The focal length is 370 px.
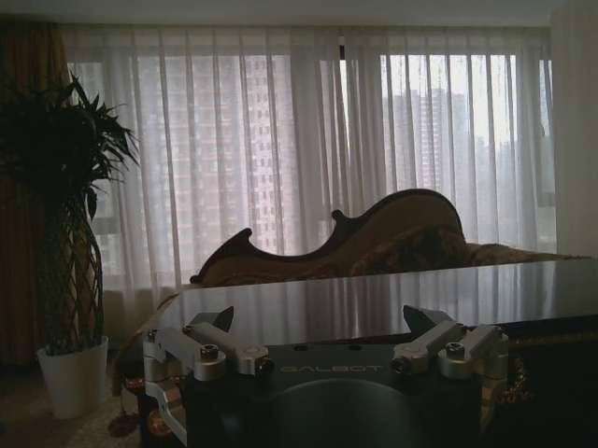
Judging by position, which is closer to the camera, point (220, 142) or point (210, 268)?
point (210, 268)

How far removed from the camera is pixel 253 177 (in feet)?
9.034

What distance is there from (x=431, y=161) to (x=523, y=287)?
2349mm

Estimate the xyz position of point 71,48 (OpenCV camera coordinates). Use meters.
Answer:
(-1.600, -1.260, 2.562)

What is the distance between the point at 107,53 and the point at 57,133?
1.117m

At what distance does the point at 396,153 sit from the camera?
292.6cm

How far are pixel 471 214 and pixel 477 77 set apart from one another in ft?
3.672

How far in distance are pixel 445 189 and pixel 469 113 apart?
662mm

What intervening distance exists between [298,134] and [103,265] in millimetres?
1734

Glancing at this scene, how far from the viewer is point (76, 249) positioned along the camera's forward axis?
6.666ft

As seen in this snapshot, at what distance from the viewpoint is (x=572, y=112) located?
7.779ft

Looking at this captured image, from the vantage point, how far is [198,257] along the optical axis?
2.719m

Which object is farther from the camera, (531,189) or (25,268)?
(531,189)

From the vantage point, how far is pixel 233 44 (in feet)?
8.829

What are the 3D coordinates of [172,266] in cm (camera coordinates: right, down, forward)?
(-93.7, 28.6, 270.2)

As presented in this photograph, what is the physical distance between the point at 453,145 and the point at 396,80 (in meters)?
0.694

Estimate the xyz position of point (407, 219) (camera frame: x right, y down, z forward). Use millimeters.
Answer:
(658, -48, 2245)

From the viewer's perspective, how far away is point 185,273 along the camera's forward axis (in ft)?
8.838

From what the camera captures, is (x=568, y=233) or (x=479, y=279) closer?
(x=479, y=279)

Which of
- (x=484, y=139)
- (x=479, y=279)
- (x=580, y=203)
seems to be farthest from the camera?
(x=484, y=139)

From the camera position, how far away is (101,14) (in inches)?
90.46

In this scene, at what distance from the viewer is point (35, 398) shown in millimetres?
2091

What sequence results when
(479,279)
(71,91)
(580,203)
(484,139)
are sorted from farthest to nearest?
(484,139)
(580,203)
(71,91)
(479,279)
